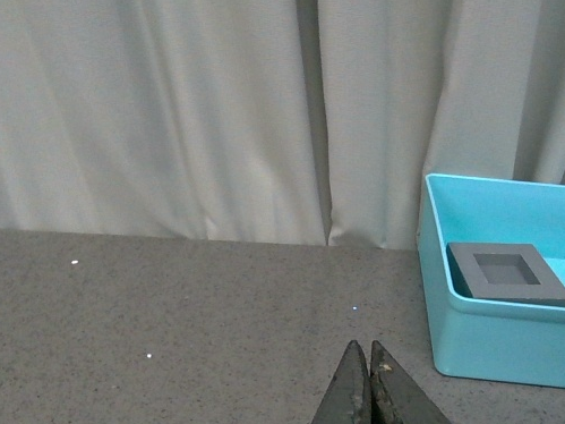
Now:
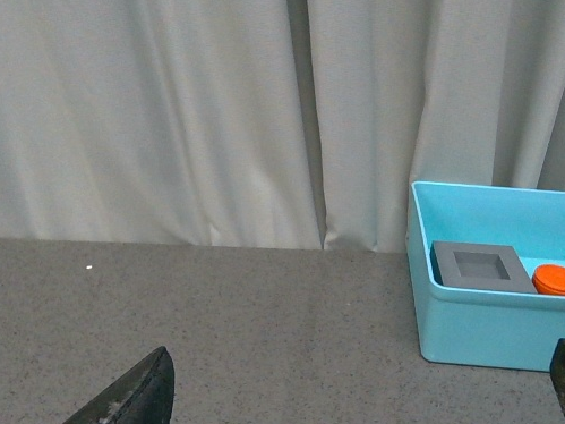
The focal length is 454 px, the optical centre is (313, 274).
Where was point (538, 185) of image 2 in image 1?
[563, 177]
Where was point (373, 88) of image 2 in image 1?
[386, 71]
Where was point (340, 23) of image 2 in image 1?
out of view
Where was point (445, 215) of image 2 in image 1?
[460, 211]
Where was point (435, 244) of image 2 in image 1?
[452, 245]
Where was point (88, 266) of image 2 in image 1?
[74, 261]
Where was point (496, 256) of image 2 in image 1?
[518, 257]
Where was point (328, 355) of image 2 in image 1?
[333, 366]
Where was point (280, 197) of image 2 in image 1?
[281, 189]
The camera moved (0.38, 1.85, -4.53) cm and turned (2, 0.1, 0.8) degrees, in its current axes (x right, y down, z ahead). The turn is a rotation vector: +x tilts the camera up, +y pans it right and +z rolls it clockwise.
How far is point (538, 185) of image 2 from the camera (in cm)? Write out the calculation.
Same point in image 1: (563, 177)
Lens distortion: small
With the camera's turn undone = (563, 177) rotated by (-2, -0.1, -0.8) degrees = (559, 190)
Shift in x = 559 − 538 = 21 px
Pixels from centre = 559 − 313 = 246 px
Depth = (focal length × move right − pixels from centre × move ahead) / shift = (454 × 0.38 − 246 × (-4.53)) / 21 = (172.52 − (-1114.38)) / 21 = 1286.9 / 21 = 61.3 cm
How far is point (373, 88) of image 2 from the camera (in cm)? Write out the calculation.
Same point in image 1: (386, 71)
Lens distortion: small
With the camera's turn undone = (386, 71) rotated by (-2, -0.1, -0.8) degrees = (381, 89)
Shift in x = 381 − 373 = 8 px, too small to triangulate
Depth by eye ≈ 53.0 cm
